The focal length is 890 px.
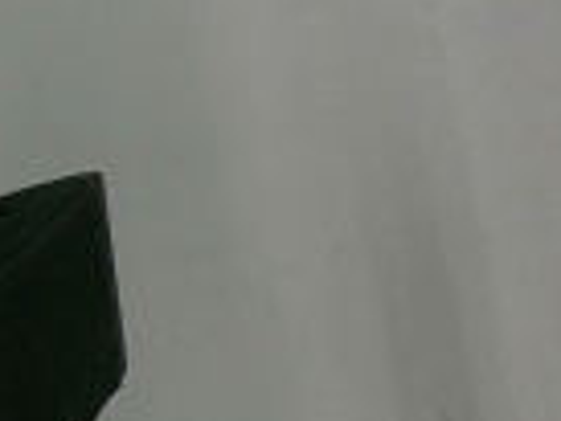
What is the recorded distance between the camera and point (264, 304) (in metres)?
0.23

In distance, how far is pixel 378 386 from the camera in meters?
0.23

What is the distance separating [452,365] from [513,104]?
0.232 ft

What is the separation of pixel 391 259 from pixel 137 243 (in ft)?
0.21

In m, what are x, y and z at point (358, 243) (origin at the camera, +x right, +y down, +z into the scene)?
(0.021, 0.008, 0.232)

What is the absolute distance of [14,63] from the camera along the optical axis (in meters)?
0.25

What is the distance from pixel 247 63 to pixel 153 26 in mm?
27

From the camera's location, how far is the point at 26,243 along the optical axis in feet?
0.27

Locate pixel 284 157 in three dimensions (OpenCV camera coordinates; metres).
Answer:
(0.002, -0.014, 0.238)

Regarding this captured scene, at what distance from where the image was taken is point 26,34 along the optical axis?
0.828 ft

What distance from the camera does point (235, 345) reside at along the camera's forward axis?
9.14 inches

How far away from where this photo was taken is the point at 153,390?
0.23m

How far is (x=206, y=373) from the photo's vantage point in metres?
0.23

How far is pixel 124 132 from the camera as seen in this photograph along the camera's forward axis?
0.802 ft

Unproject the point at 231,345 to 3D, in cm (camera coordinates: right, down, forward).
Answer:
(-1.1, 3.4, 23.2)

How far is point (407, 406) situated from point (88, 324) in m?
0.15

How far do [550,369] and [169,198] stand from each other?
0.351 feet
